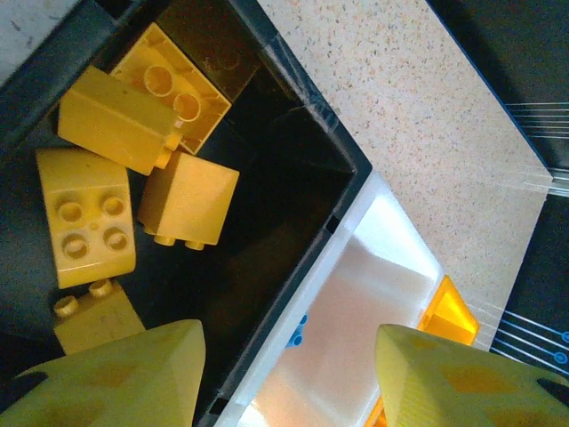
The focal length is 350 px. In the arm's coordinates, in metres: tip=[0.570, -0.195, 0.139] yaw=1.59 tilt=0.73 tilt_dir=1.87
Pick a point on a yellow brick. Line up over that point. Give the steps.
Yellow brick: at (187, 197)
Spot straight below the gripper: (166, 247)
Offset right in the picture ~ 0.011 m
Offset up in the picture ~ 0.022 m
Picture right, in the arm's axes = (cos(yaw), sin(yaw)) = (cos(1.59), sin(1.59)) = (-0.019, 1.000)
Picture up, in the arm's axes = (-sin(yaw), cos(yaw)) = (-1.000, -0.019)
Move = offset right * picture right + offset up * picture up = 0.011 * (-0.019, 1.000) + 0.022 * (-1.000, -0.019) = (-0.022, 0.011) m
Target = tip + move = (0.570, -0.195) + (-0.022, 0.011) = (0.548, -0.184) m
Distance to move = sqrt((-0.022)**2 + 0.011**2) = 0.025 m
Lined up to begin with (within 0.02 m)? 0.025 >= 0.02, so no
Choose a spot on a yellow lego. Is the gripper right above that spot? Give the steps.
Yellow lego: at (84, 186)
Spot straight below the gripper: (166, 247)
Offset right in the picture ~ -0.027 m
Offset up in the picture ~ 0.031 m
Picture right, in the arm's axes = (cos(yaw), sin(yaw)) = (cos(1.59), sin(1.59)) = (-0.019, 1.000)
Picture up, in the arm's axes = (-sin(yaw), cos(yaw)) = (-1.000, -0.019)
Move = offset right * picture right + offset up * picture up = -0.027 * (-0.019, 1.000) + 0.031 * (-1.000, -0.019) = (-0.030, -0.028) m
Target = tip + move = (0.570, -0.195) + (-0.030, -0.028) = (0.540, -0.223) m
Distance to move = sqrt((-0.030)**2 + (-0.028)**2) = 0.041 m
Lined up (within 0.02 m)? 0.041 >= 0.02, so no
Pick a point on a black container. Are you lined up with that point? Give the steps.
Black container: at (303, 168)
Spot straight below the gripper: (166, 247)
Offset right in the picture ~ 0.068 m
Offset up in the picture ~ 0.031 m
Picture right, in the arm's axes = (cos(yaw), sin(yaw)) = (cos(1.59), sin(1.59)) = (-0.019, 1.000)
Picture up, in the arm's axes = (-sin(yaw), cos(yaw)) = (-1.000, -0.019)
Move = offset right * picture right + offset up * picture up = 0.068 * (-0.019, 1.000) + 0.031 * (-1.000, -0.019) = (-0.032, 0.067) m
Target = tip + move = (0.570, -0.195) + (-0.032, 0.067) = (0.538, -0.128) m
Distance to move = sqrt((-0.032)**2 + 0.067**2) = 0.074 m
Lined up (within 0.02 m)? 0.074 >= 0.02, so no
